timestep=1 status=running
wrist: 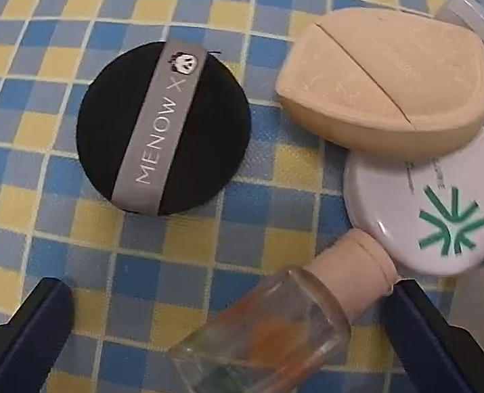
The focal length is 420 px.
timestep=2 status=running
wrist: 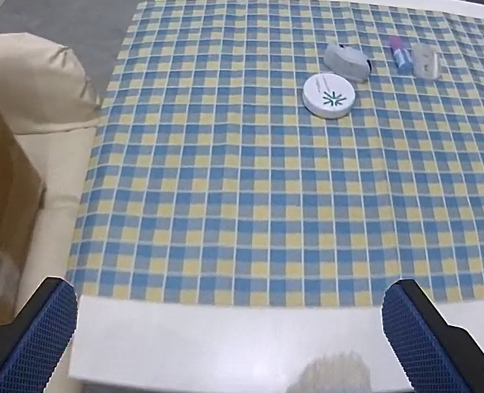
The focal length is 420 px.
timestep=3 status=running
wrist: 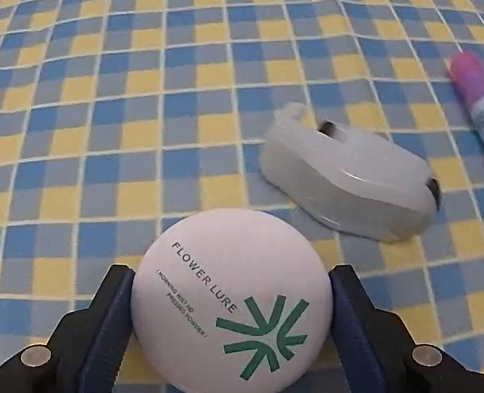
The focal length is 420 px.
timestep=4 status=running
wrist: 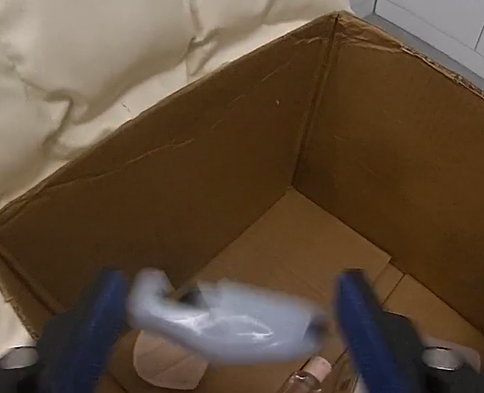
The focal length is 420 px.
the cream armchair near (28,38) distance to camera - 9.7 inches
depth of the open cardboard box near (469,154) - 10.5 inches
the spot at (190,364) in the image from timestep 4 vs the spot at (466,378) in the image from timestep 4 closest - the spot at (466,378) in the image from timestep 4
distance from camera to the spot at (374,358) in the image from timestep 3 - 3.1 inches
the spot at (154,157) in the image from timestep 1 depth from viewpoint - 4.7 inches
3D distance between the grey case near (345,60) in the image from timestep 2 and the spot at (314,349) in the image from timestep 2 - 11.9 inches
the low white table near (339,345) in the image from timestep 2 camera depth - 12.5 inches
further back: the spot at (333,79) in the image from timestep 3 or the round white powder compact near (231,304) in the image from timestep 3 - the spot at (333,79) in the image from timestep 3
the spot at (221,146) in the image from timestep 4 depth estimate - 10.8 inches
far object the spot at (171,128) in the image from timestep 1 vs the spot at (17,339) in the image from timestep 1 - the spot at (171,128) in the image from timestep 1
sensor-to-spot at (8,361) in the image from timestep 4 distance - 2.8 inches
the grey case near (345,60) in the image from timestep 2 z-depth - 17.1 inches
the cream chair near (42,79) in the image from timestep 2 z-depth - 17.0 inches
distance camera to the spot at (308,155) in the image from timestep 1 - 5.5 inches
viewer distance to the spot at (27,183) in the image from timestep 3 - 5.6 inches
